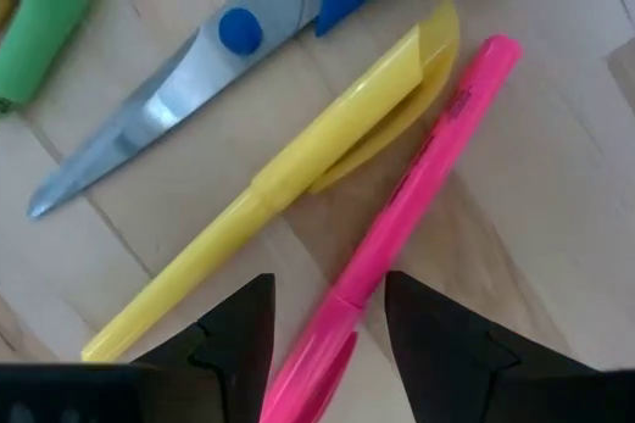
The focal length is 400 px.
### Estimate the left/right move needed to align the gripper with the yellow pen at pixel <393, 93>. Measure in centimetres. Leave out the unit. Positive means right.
1.4

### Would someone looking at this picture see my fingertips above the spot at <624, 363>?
yes

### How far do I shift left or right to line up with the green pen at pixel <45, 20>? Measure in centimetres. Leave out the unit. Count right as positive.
-7.3

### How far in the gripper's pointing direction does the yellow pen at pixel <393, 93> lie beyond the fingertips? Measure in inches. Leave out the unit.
0.2

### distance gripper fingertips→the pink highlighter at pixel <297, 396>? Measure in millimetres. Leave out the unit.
33

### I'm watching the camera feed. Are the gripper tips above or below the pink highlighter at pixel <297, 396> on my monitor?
above

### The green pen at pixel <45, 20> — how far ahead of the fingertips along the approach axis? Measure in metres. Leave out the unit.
0.012

